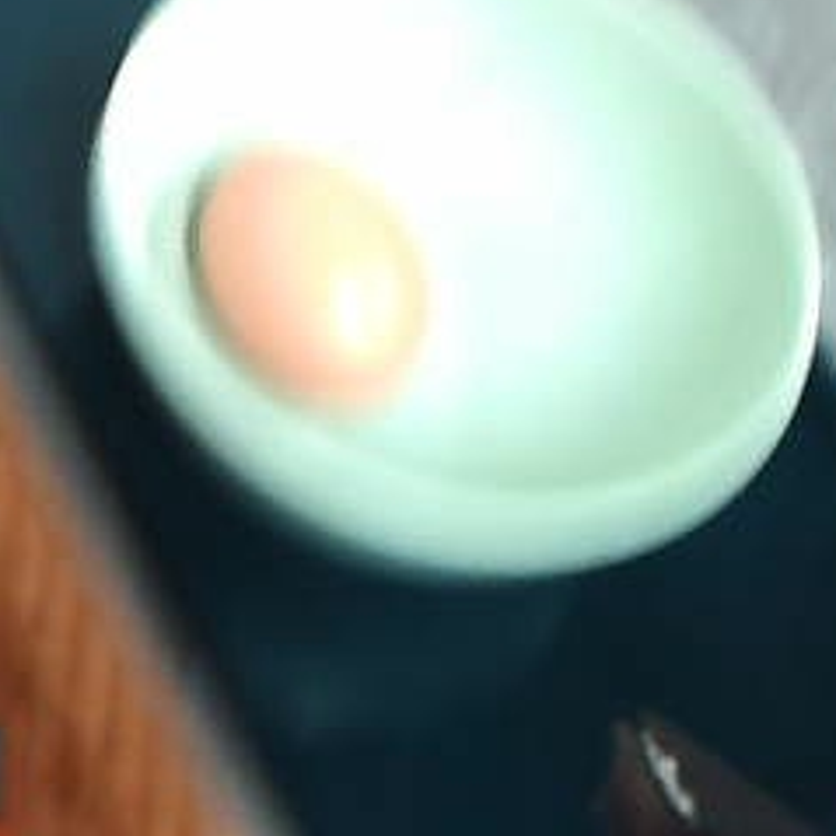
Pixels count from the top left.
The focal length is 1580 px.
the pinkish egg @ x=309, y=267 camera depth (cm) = 32
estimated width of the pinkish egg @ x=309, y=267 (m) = 0.06
